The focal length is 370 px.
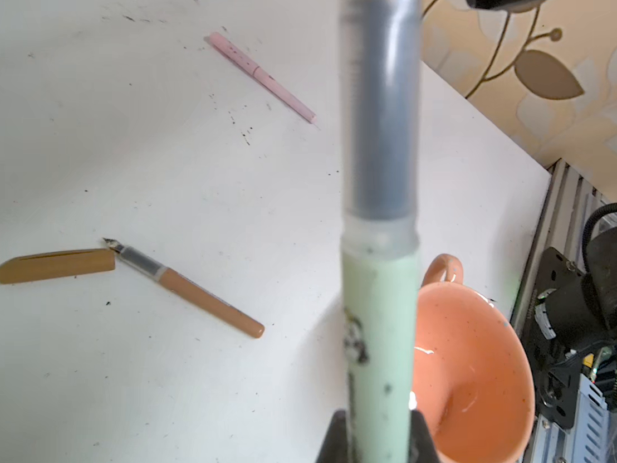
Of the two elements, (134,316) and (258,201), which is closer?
(134,316)

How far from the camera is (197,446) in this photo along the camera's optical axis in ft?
0.831

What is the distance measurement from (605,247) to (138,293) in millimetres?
378

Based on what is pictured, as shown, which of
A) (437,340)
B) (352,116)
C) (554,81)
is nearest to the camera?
(352,116)

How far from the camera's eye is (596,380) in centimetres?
36.2

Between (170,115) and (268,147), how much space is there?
89mm

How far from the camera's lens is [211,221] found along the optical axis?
1.075 feet

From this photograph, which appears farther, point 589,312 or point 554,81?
point 554,81

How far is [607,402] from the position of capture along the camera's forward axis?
351mm

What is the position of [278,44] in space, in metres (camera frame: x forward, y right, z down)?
(0.464, -0.032, -0.214)

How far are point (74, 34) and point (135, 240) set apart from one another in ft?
0.678

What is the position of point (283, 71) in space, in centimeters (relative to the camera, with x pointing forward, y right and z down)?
(44.5, -2.5, -17.6)

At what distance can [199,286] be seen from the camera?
11.53 inches

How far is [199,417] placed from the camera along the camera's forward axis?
26.1 cm

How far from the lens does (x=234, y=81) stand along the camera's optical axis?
16.24 inches

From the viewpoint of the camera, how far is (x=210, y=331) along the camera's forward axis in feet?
0.942

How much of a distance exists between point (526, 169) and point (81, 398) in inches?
21.90

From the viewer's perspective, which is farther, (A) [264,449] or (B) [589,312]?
(B) [589,312]

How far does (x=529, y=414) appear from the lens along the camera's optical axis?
23.7 centimetres

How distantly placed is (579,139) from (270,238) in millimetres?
528

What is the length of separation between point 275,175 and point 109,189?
0.131 meters

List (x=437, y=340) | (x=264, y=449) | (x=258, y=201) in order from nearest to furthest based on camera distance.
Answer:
(x=264, y=449) < (x=437, y=340) < (x=258, y=201)

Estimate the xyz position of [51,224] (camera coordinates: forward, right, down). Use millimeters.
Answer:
(294, -171, -5)
